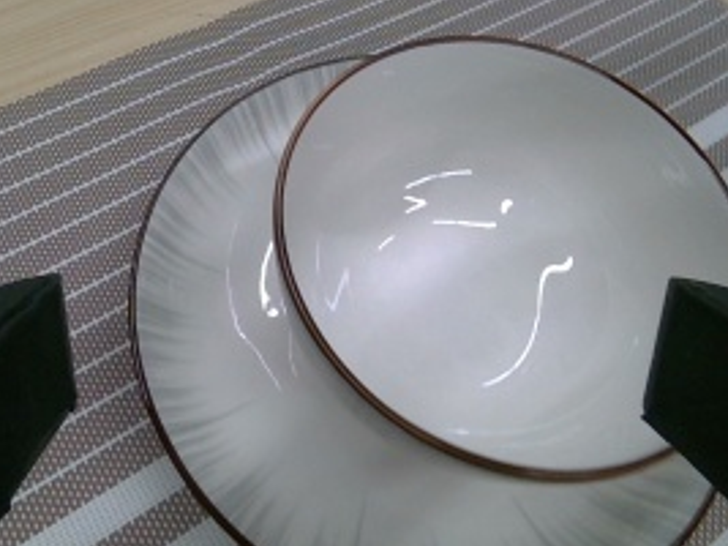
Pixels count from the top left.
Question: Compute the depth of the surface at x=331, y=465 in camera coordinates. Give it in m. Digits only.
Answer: 0.176

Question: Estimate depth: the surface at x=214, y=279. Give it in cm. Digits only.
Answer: 19.1

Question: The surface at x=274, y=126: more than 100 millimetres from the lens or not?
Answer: yes

